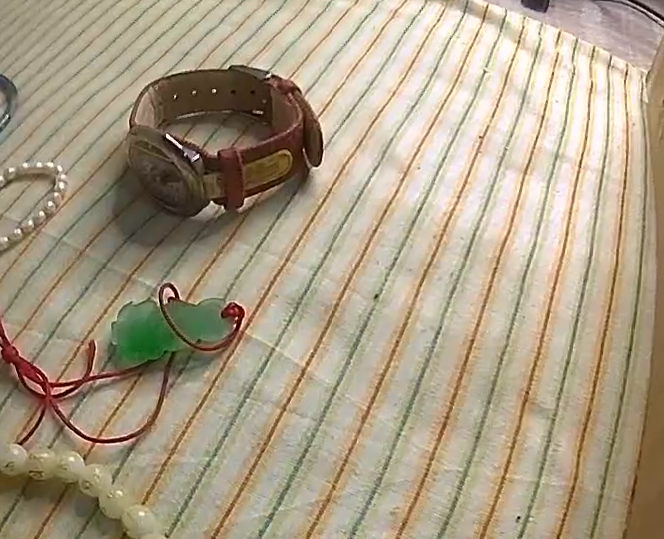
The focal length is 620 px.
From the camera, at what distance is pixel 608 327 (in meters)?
0.171

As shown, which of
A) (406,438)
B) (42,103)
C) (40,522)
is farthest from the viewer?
(42,103)

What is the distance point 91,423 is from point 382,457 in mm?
71

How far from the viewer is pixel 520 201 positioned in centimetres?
20.0

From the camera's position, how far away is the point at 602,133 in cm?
23.5

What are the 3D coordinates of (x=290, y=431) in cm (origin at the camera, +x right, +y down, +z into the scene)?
(-1.0, 3.8, 14.1)

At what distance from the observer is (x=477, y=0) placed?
28.2cm

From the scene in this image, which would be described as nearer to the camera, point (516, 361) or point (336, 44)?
point (516, 361)

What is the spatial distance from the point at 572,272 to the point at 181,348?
119 millimetres

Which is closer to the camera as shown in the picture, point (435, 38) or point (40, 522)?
point (40, 522)

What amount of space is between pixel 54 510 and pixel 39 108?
161 millimetres

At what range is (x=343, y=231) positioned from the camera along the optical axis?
0.594 ft

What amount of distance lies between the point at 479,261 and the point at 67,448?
12.6 cm

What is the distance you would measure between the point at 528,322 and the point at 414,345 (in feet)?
0.117

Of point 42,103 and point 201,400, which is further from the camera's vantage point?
point 42,103

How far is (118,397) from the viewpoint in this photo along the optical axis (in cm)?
14.2

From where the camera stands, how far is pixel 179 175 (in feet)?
0.563

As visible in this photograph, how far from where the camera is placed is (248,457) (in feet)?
0.446

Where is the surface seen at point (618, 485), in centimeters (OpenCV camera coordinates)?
(7.7, 4.9, 14.1)

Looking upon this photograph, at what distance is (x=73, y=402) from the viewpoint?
14.0 cm

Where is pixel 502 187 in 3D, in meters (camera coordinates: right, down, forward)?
(0.058, -0.030, 0.204)

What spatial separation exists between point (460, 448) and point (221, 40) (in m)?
0.191

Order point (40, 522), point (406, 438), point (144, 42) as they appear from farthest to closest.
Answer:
1. point (144, 42)
2. point (406, 438)
3. point (40, 522)
